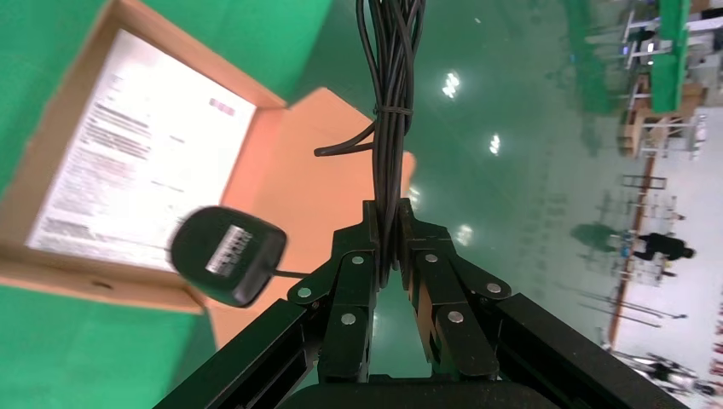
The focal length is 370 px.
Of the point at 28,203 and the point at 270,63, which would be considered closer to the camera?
the point at 28,203

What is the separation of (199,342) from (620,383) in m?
0.461

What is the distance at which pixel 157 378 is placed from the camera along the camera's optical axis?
0.409 meters

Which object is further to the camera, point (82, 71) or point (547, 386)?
point (82, 71)

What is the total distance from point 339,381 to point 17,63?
0.379m

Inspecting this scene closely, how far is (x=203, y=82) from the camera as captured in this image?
15.43 inches

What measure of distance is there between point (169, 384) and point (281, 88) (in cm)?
37.4

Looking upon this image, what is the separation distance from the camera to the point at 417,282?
112 mm

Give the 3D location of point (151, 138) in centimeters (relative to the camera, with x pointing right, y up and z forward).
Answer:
(-21.0, 6.9, 36.5)

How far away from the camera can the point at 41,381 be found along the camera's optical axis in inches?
13.09

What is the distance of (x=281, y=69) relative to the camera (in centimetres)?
46.1

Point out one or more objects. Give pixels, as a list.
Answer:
- bundled mouse cord (390, 102)

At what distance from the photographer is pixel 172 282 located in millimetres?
403

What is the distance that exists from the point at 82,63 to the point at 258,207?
199 millimetres

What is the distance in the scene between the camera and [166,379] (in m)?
0.417

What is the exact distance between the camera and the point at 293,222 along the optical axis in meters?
0.437

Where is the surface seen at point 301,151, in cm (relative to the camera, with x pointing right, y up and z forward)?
(-7.2, 6.6, 42.9)
